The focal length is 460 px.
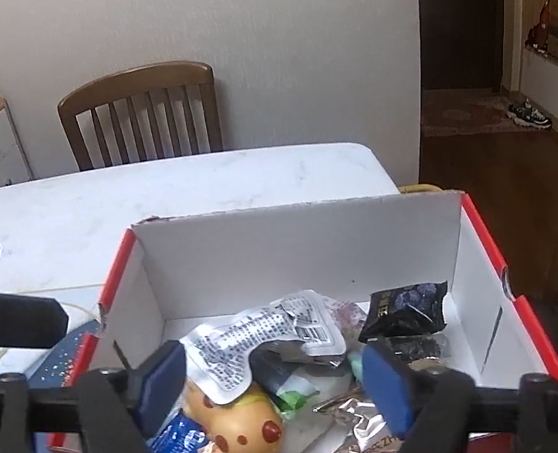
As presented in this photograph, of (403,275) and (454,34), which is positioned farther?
(454,34)

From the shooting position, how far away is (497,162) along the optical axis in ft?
6.977

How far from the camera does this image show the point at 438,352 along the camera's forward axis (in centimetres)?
31.6

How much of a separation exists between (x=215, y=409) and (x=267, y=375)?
0.042 metres

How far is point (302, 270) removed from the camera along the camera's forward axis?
15.35 inches

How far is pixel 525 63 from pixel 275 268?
2.911 meters

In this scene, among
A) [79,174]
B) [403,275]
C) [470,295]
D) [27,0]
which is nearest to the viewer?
[470,295]

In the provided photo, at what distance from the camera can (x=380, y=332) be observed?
33.9cm

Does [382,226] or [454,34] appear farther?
[454,34]

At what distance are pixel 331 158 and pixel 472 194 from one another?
1496 mm

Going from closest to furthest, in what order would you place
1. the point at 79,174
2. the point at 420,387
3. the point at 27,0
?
the point at 420,387
the point at 79,174
the point at 27,0

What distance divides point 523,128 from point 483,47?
0.700m

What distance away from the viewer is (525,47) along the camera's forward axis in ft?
8.203

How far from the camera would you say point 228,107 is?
1.320 m

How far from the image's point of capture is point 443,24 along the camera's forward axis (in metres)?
2.623

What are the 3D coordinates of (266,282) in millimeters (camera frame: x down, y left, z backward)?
(48, 11, -396)

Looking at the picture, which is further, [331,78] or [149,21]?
[331,78]

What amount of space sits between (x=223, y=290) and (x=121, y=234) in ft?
0.732

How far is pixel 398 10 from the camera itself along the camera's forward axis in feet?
3.840

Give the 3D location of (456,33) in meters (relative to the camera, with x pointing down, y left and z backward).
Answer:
(-1.273, -1.158, -2.661)

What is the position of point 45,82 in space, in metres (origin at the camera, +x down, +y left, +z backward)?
(-0.449, 0.714, -1.228)

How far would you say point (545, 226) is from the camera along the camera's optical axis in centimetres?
167.9

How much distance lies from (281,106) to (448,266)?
1030 millimetres
